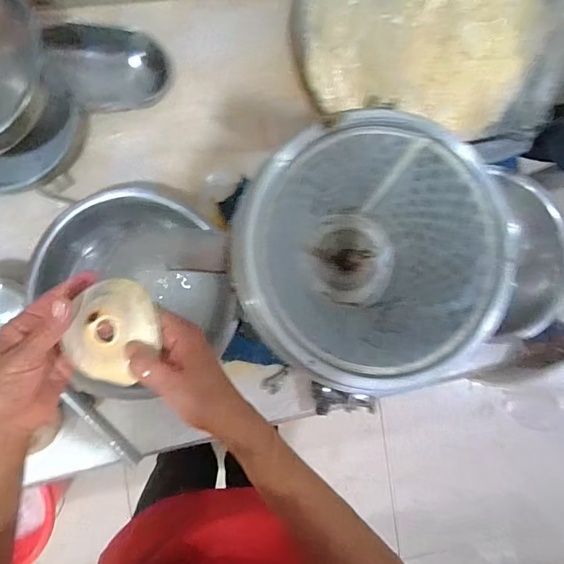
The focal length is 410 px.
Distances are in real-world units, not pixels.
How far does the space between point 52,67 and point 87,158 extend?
0.472 ft

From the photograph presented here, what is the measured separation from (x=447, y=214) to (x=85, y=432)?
668 millimetres

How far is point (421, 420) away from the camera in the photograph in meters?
1.437

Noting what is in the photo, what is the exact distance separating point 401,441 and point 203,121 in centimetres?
126.3

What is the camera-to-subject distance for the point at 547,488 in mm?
1489

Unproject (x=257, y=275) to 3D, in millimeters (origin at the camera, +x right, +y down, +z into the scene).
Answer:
(-20, -5, 329)

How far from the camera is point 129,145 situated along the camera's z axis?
0.733 meters

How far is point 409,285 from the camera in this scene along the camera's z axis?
1.385ft

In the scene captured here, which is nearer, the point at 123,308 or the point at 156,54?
the point at 123,308

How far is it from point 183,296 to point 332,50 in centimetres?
45.5

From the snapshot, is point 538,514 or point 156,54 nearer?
point 156,54

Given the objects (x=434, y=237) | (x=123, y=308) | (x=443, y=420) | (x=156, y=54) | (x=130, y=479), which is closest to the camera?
(x=123, y=308)

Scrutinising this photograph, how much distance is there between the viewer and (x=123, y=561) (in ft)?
1.884

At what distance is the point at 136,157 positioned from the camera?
73.9 cm

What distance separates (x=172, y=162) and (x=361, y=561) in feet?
2.194

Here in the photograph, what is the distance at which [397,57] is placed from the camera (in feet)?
1.941

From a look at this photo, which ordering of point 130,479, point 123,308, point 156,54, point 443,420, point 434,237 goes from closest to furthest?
1. point 123,308
2. point 434,237
3. point 156,54
4. point 130,479
5. point 443,420

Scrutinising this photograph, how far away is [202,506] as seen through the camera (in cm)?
68.2

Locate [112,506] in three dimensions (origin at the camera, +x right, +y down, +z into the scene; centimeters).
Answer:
(-53.6, 71.3, 127.1)

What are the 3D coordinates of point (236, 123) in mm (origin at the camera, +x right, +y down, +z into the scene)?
(-85, -293, 763)

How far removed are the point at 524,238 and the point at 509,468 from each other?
0.986 m

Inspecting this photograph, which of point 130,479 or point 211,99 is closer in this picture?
point 211,99

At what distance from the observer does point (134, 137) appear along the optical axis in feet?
2.411
